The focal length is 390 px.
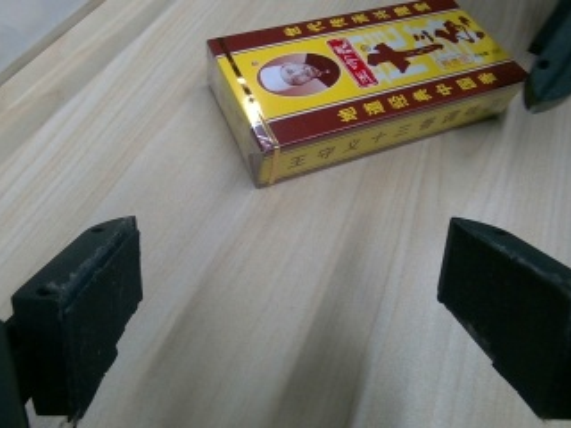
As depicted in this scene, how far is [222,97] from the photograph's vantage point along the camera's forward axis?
0.15 m

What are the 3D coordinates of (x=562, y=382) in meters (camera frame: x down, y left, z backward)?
(0.028, -0.046, -0.068)

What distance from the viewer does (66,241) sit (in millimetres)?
127

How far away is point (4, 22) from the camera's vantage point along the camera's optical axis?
0.14 m

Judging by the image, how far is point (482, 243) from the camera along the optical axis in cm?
8.4

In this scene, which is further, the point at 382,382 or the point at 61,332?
the point at 382,382

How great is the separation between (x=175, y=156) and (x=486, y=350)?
120 mm

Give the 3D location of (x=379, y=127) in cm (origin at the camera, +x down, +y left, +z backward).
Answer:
(-3.2, -3.4, -14.5)

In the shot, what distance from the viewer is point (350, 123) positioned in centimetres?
13.8

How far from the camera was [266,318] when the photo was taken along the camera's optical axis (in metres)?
0.12

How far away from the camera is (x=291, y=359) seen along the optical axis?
120mm

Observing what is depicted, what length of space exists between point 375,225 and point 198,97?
0.303 ft

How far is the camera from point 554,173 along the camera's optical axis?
17.2cm

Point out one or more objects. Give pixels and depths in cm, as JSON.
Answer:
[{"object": "box", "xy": [364, 81], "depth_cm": 15.0}]

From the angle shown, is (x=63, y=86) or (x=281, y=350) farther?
(x=63, y=86)

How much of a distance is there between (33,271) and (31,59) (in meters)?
0.10

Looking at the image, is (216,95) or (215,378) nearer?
(215,378)

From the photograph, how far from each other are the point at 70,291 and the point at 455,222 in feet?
0.27
